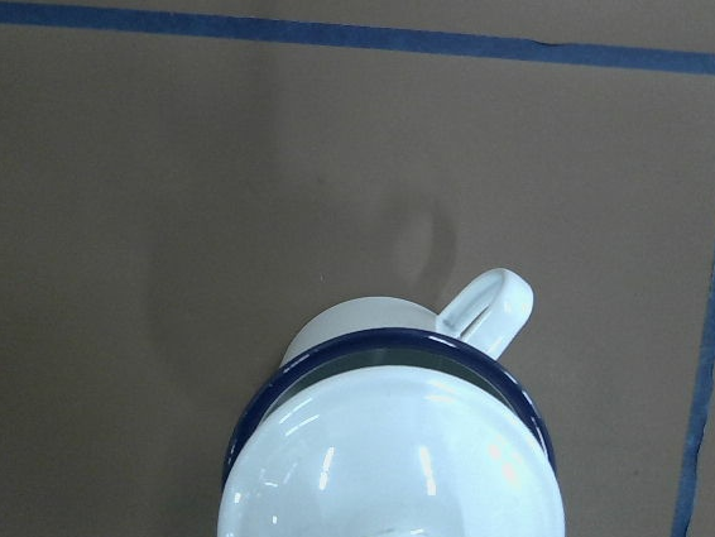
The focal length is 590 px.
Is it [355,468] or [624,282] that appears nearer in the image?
[355,468]

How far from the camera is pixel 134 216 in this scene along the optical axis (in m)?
0.28

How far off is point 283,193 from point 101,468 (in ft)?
0.53

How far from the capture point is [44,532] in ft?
0.97

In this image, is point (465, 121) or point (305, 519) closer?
point (305, 519)

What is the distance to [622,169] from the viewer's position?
0.28 metres

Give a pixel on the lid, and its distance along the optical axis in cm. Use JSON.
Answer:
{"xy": [392, 466], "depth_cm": 15.5}

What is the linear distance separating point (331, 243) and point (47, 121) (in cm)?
14.1

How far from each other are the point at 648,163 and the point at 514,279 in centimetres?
11.2

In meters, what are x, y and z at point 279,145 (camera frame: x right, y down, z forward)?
(-0.036, -0.057, 0.273)

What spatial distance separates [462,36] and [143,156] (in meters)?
0.16

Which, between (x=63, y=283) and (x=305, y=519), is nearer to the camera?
(x=305, y=519)

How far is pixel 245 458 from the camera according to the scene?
0.16 meters

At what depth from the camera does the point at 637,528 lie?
30.1cm

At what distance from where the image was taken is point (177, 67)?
0.878ft

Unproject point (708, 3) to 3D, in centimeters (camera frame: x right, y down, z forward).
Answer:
(16.1, -12.2, 26.7)

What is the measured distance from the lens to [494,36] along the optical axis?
0.879 feet

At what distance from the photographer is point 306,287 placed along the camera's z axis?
28.2cm
